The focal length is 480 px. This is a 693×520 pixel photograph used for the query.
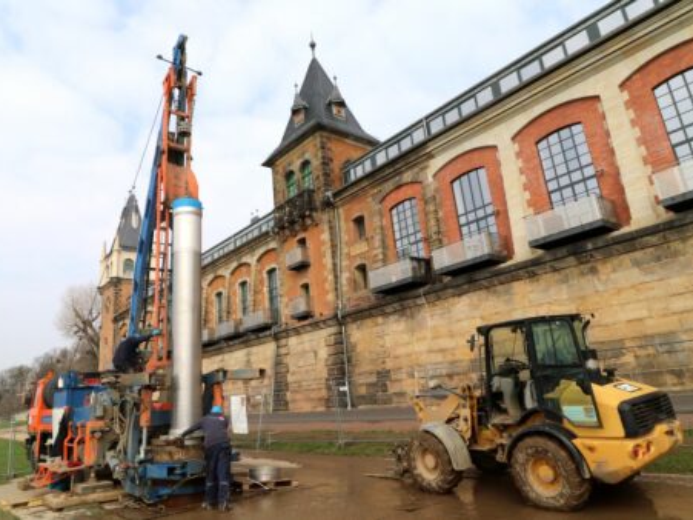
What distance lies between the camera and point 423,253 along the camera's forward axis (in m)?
20.8

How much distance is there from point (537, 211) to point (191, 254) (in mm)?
12949

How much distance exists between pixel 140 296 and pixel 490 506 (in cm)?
785

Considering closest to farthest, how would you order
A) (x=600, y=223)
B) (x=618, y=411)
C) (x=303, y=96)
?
(x=618, y=411) < (x=600, y=223) < (x=303, y=96)

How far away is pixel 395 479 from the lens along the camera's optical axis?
8962 mm

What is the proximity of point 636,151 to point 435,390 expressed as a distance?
11097mm

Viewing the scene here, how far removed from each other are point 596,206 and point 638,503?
1051 cm

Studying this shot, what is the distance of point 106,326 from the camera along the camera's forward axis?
164 feet

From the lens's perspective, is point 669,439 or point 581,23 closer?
point 669,439

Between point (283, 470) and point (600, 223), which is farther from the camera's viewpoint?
point (600, 223)

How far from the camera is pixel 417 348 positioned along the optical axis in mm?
19697

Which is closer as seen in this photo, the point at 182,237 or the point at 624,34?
the point at 182,237

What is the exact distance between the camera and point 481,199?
19.2m

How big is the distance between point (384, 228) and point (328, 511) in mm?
16538

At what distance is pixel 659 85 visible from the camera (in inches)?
603

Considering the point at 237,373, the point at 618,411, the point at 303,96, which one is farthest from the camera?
the point at 303,96

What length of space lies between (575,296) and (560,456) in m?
10.6

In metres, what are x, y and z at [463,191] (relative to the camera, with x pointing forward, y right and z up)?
(19.87, 4.69, 2.78)

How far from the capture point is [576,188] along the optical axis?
16.7 meters

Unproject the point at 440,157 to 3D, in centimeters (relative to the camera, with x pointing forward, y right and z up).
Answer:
(2067, 392, 435)

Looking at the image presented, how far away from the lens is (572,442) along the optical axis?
6.38m

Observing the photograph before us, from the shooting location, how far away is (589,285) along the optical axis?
15589 mm

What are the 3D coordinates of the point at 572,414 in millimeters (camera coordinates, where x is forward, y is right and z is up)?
(6515, 2927, -2018)
